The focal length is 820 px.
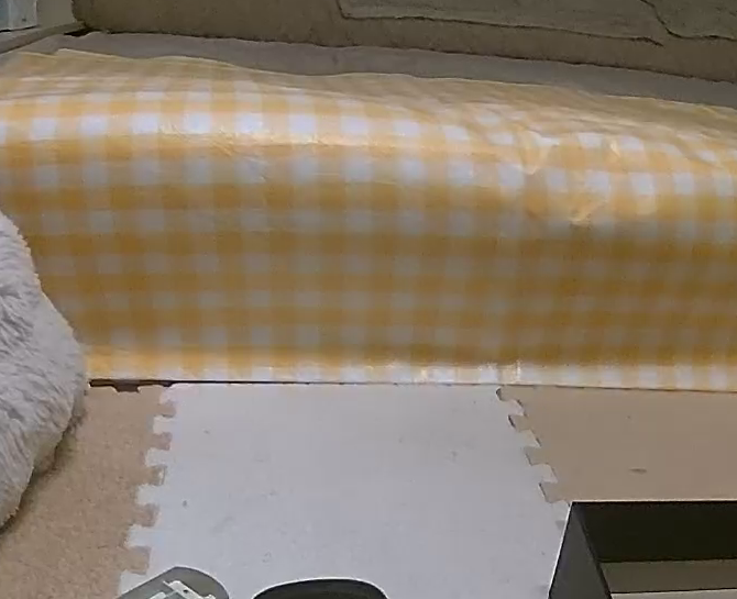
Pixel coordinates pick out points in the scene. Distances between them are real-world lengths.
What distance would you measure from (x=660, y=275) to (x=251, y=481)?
382mm

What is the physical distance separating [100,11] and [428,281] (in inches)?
47.61

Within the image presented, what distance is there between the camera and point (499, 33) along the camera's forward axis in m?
1.643

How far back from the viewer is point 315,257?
2.098 feet

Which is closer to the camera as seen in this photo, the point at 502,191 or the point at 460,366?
the point at 502,191

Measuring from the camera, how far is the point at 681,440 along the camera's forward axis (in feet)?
2.122

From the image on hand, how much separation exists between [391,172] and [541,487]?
0.832ft

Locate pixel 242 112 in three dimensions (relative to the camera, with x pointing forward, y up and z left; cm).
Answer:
(60.5, 14.2, 9.1)

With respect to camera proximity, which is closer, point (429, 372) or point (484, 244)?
point (484, 244)

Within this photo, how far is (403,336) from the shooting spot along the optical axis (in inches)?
27.30

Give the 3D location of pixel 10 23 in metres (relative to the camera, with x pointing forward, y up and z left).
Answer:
(1.325, 0.521, 0.617)

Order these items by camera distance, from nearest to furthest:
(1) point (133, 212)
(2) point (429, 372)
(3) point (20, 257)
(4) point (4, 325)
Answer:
(4) point (4, 325)
(3) point (20, 257)
(1) point (133, 212)
(2) point (429, 372)

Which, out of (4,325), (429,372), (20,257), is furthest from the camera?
(429,372)

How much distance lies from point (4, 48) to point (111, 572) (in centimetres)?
90.7

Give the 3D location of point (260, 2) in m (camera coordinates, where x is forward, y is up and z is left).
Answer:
(1.596, 0.612, 0.199)

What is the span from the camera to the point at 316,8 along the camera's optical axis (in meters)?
1.610

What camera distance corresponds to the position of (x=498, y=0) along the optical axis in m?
1.667

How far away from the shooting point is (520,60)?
166.2 cm

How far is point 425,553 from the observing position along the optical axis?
19.53 inches

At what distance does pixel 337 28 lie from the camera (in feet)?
5.275

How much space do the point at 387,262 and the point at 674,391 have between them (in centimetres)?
30.5

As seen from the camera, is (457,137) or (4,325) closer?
(4,325)

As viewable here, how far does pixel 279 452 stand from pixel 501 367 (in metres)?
0.228
